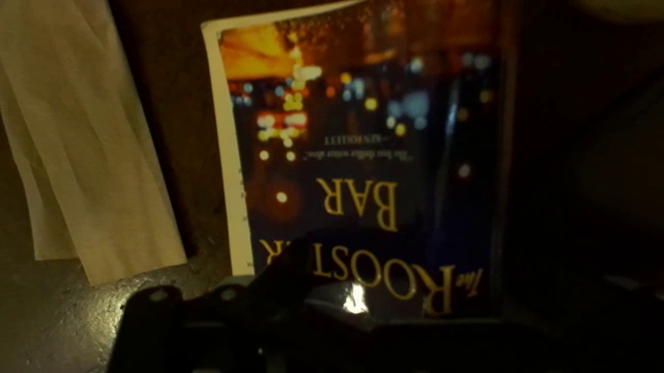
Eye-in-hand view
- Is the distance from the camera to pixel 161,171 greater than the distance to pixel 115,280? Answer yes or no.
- no
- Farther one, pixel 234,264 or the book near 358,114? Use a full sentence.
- Comparing how far pixel 234,264 and the book near 358,114 are from the camera, the farther is pixel 234,264.
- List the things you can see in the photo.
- a book, a folded tan cloth or paper, a dark gripper
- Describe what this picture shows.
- A dim view of a paperback titled The Rooster Bar, upside down on a dark surface beside a tan strip of cloth or paper, with a black gripper at the bottom edge.
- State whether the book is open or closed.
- closed
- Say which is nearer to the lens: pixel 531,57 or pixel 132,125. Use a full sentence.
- From the camera's viewpoint, the closer of pixel 531,57 and pixel 132,125 is pixel 531,57.
